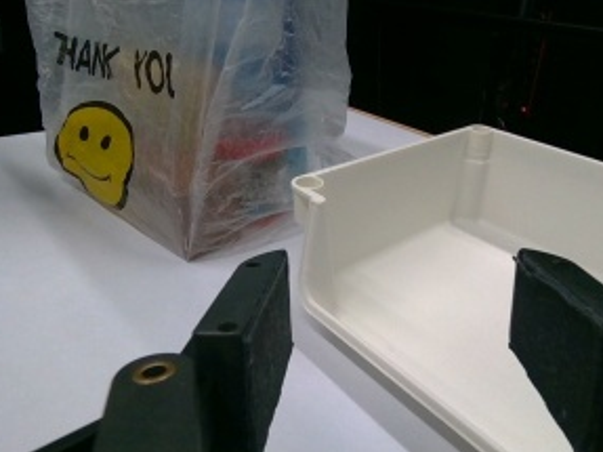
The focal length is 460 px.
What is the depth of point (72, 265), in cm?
32.5
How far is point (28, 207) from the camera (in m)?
0.393
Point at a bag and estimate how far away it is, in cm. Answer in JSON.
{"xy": [190, 114], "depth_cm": 29.4}
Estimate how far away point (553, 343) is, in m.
0.087
